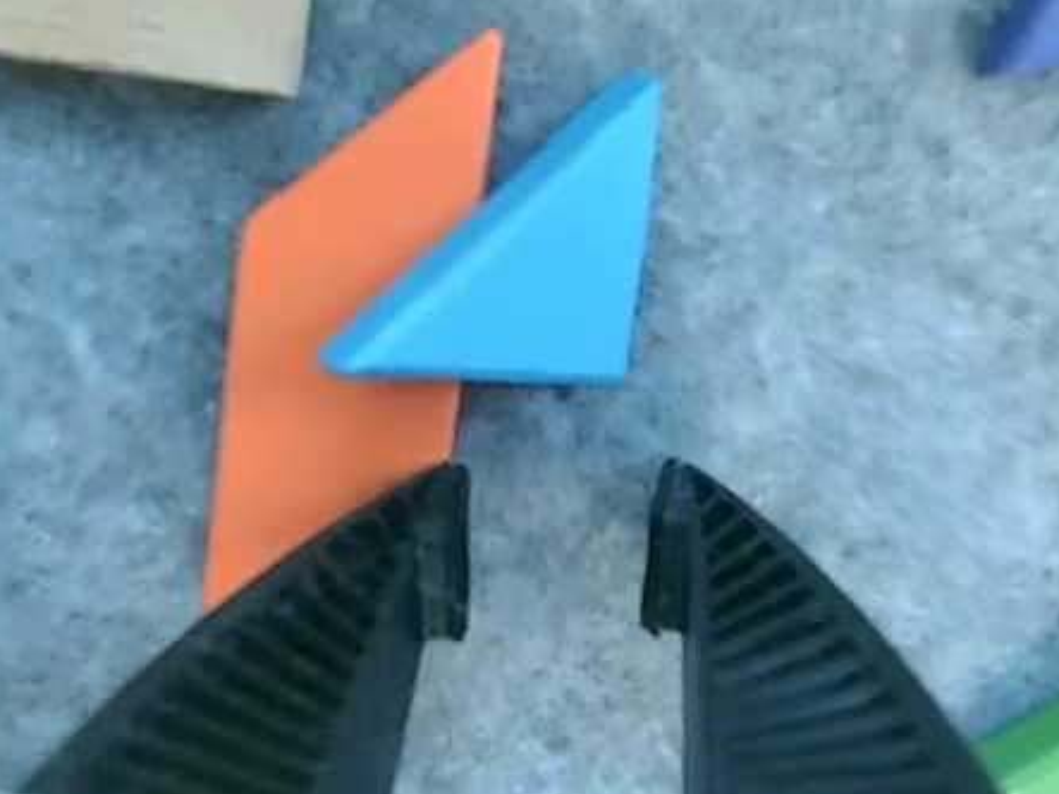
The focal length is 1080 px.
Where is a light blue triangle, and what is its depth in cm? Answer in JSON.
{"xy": [522, 285], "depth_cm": 10.9}
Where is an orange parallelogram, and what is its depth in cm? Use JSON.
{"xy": [354, 235], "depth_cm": 11.5}
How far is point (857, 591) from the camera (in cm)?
13.0
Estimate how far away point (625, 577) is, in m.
0.129
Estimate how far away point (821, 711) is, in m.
0.088
